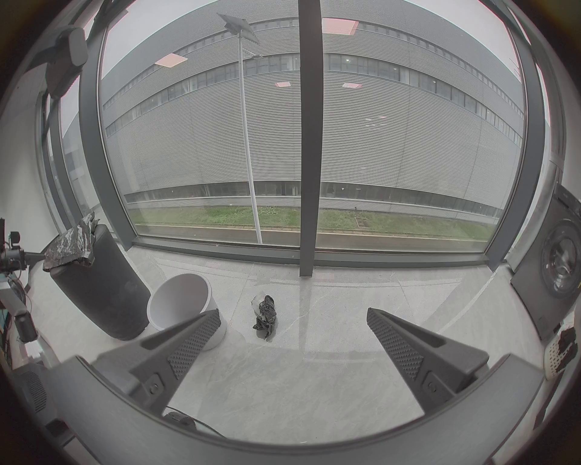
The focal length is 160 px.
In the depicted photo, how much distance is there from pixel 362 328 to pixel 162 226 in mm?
1354

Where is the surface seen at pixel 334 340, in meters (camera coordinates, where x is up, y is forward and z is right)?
(-0.400, 0.511, 0.168)

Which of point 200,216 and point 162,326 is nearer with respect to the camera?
point 162,326

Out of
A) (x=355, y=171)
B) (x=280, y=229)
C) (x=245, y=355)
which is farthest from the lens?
(x=280, y=229)

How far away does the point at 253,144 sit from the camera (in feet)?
2.01

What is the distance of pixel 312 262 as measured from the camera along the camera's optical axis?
714 mm

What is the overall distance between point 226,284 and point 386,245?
891mm

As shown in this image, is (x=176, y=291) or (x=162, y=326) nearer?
(x=162, y=326)

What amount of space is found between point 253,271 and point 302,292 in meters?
0.29

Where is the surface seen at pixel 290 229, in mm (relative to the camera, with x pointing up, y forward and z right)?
(20, 829, -1)

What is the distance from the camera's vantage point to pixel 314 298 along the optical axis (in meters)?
0.68

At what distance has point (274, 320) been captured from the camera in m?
0.55

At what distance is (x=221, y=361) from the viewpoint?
0.45 meters

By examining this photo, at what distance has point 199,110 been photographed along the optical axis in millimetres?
535

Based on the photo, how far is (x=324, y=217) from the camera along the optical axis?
755mm

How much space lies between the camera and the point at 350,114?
0.48 m

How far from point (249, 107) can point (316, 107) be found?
0.32 meters

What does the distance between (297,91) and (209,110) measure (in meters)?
0.39

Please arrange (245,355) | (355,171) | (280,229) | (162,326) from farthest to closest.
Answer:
(280,229) > (355,171) > (245,355) > (162,326)

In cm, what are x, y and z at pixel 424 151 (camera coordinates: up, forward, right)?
(35.1, 49.8, 57.5)

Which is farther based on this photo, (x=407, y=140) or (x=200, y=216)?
(x=200, y=216)

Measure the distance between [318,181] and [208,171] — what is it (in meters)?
0.56

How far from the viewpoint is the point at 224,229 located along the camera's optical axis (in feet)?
2.90
